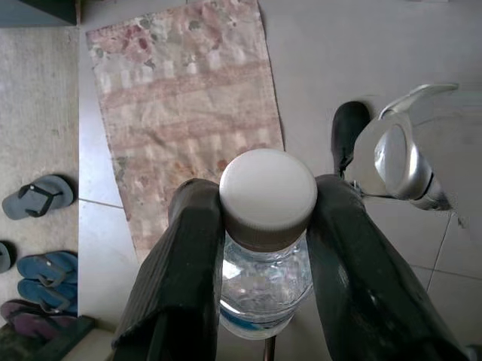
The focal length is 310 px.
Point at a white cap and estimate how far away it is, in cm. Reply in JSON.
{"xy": [266, 188], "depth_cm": 8.1}
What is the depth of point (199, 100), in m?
0.663
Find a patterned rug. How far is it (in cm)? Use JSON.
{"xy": [181, 97], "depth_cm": 67.0}
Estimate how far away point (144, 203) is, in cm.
74.0
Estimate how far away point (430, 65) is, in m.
0.558
